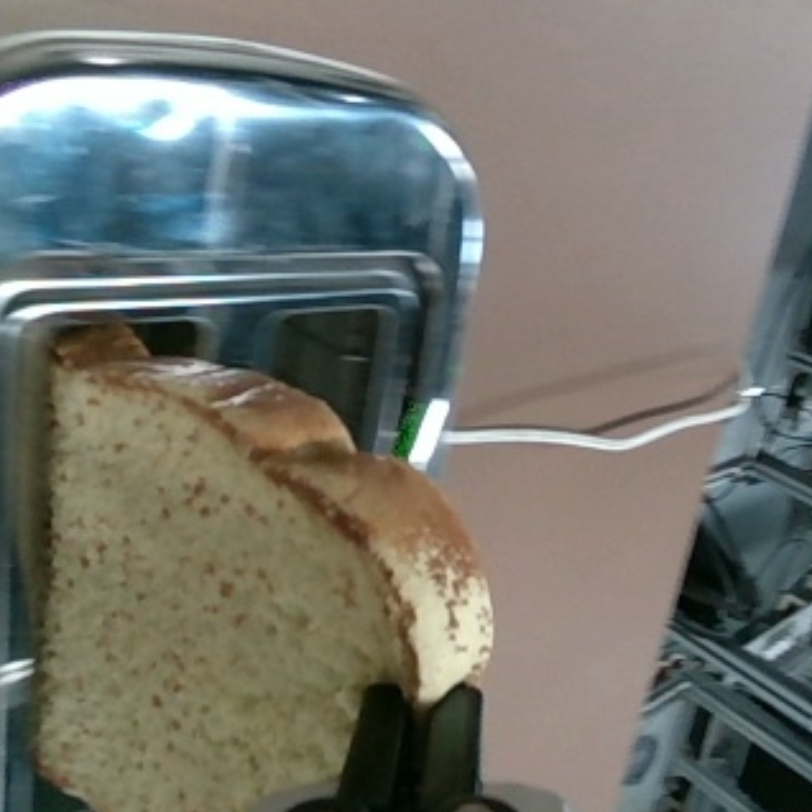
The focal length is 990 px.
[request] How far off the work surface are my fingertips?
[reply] About 0.272 m
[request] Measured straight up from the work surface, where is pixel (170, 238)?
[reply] About 0.181 m
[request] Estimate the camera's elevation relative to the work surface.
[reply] About 0.363 m
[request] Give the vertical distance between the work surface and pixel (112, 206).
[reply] About 0.181 m
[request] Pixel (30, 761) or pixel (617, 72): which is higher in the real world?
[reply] Pixel (30, 761)
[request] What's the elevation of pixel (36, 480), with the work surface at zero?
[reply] About 0.180 m
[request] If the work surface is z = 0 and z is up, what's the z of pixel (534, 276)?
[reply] About 0.000 m
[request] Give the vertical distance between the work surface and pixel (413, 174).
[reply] About 0.179 m
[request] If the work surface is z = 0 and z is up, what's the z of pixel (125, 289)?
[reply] About 0.181 m
